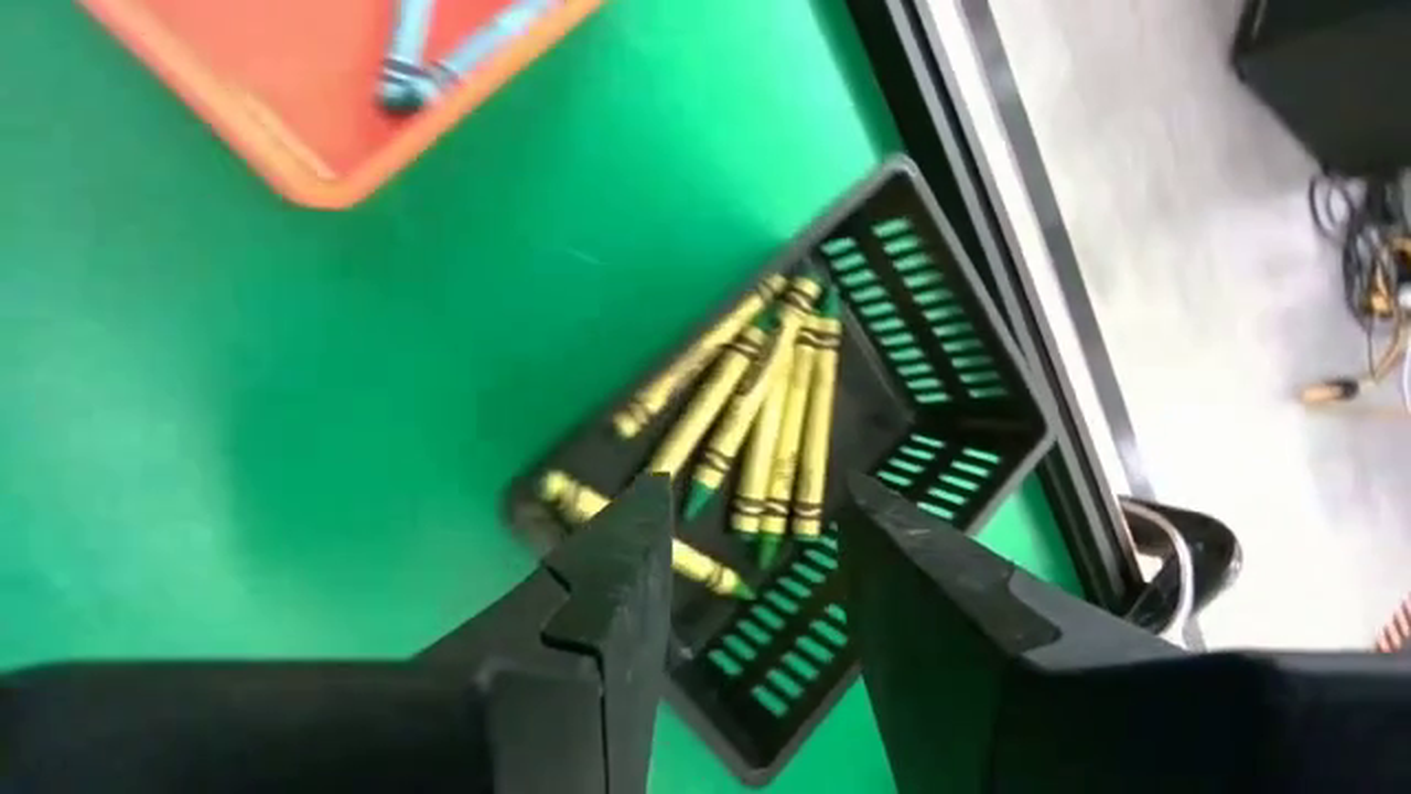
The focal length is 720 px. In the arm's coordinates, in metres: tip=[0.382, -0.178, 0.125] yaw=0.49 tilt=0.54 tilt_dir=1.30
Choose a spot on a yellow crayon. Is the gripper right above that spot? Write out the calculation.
Yellow crayon: at (741, 353)
Going straight down, the gripper lands at: (586, 462)
Error right in the picture ≈ 0.051 m
Error up in the picture ≈ 0.035 m
Picture right, in the arm's axes = (cos(yaw), sin(yaw)) = (cos(0.49), sin(0.49)) = (0.882, 0.471)
Picture up, in the arm's axes = (-sin(yaw), cos(yaw)) = (-0.471, 0.882)
Move = error right × picture right + error up × picture up = 0.051 × (0.882, 0.471) + 0.035 × (-0.471, 0.882) = (0.028, 0.055) m
Goal = tip + move = (0.382, -0.178) + (0.028, 0.055) = (0.410, -0.123) m
Length of the move = √(0.028² + 0.055²) = 0.062 m
Lined up (within 0.02 m)? 0.062 ≥ 0.02, so no
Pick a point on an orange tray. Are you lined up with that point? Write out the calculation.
Orange tray: at (272, 62)
Going straight down, the gripper lands at: (586, 462)
Error right in the picture ≈ -0.087 m
Error up in the picture ≈ 0.107 m
Picture right, in the arm's axes = (cos(yaw), sin(yaw)) = (cos(0.49), sin(0.49)) = (0.882, 0.471)
Picture up, in the arm's axes = (-sin(yaw), cos(yaw)) = (-0.471, 0.882)
Move = error right × picture right + error up × picture up = -0.087 × (0.882, 0.471) + 0.107 × (-0.471, 0.882) = (-0.127, 0.053) m
Goal = tip + move = (0.382, -0.178) + (-0.127, 0.053) = (0.255, -0.125) m
Length of the move = √((-0.127)² + 0.053²) = 0.138 m
Lined up (within 0.02 m)? 0.138 ≥ 0.02, so no
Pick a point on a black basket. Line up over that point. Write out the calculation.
Black basket: at (938, 411)
Going straight down, the gripper lands at: (586, 462)
Error right in the picture ≈ 0.132 m
Error up in the picture ≈ 0.016 m
Picture right, in the arm's axes = (cos(yaw), sin(yaw)) = (cos(0.49), sin(0.49)) = (0.882, 0.471)
Picture up, in the arm's axes = (-sin(yaw), cos(yaw)) = (-0.471, 0.882)
Move = error right × picture right + error up × picture up = 0.132 × (0.882, 0.471) + 0.016 × (-0.471, 0.882) = (0.109, 0.076) m
Goal = tip + move = (0.382, -0.178) + (0.109, 0.076) = (0.491, -0.102) m
Length of the move = √(0.109² + 0.076²) = 0.133 m
Lined up before moving (within 0.02 m)? 0.133 ≥ 0.02, so no
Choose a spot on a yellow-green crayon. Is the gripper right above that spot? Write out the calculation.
Yellow-green crayon: at (649, 400)
Going straight down, the gripper lands at: (586, 462)
Error right in the picture ≈ 0.011 m
Error up in the picture ≈ 0.019 m
Picture right, in the arm's axes = (cos(yaw), sin(yaw)) = (cos(0.49), sin(0.49)) = (0.882, 0.471)
Picture up, in the arm's axes = (-sin(yaw), cos(yaw)) = (-0.471, 0.882)
Move = error right × picture right + error up × picture up = 0.011 × (0.882, 0.471) + 0.019 × (-0.471, 0.882) = (0.001, 0.022) m
Goal = tip + move = (0.382, -0.178) + (0.001, 0.022) = (0.383, -0.156) m
Length of the move = √(0.001² + 0.022²) = 0.022 m
Lined up (within 0.02 m)? 0.022 ≥ 0.02, so no
